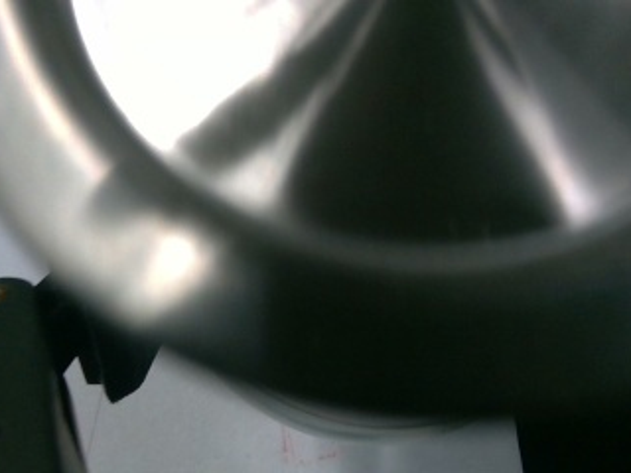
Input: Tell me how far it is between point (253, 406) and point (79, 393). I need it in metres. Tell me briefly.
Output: The segment joining point (253, 406) and point (79, 393) has a length of 0.088 m.
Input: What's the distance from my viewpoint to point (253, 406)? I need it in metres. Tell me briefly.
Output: Relative to the camera, point (253, 406) sits at a depth of 0.210 m.
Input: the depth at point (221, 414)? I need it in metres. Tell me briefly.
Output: Along the camera's viewing axis, point (221, 414) is 0.208 m out.
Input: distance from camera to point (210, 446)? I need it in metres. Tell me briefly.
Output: In this image, the depth of point (210, 446) is roughly 0.202 m.
